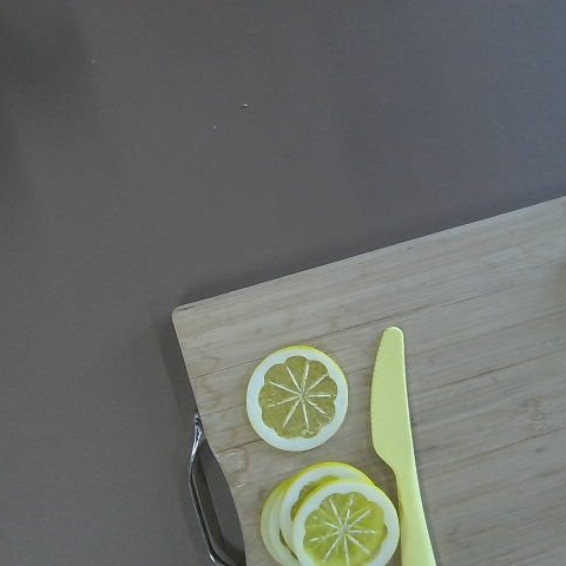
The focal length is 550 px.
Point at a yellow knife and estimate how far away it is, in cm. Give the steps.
Location: (390, 430)
Edges: (375, 451), (412, 446)
Size in pixels = √((412 - 375)² + (451 - 446)²) = 37 px
Real size ≈ 2.1 cm
Depth = focal length · real size / size in pixels = 550 · 2.1 / 37 = 31.2 cm
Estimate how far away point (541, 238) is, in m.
0.32
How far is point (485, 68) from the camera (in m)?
0.34
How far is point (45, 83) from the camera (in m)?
0.32
